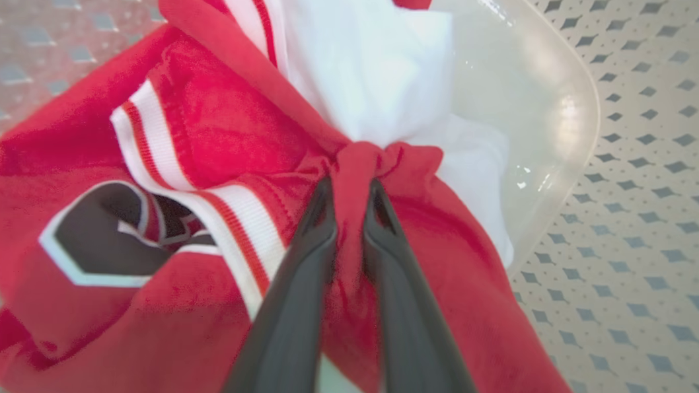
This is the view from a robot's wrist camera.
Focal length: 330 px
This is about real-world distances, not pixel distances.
distance from point column 471, row 15 to point column 524, row 154 is roughly 3.2 inches
The Euclidean distance from point column 641, row 98 to point column 585, row 90 measures 1.0 inches.
Point column 594, row 330 lies at roughly 5.7 inches from the camera.
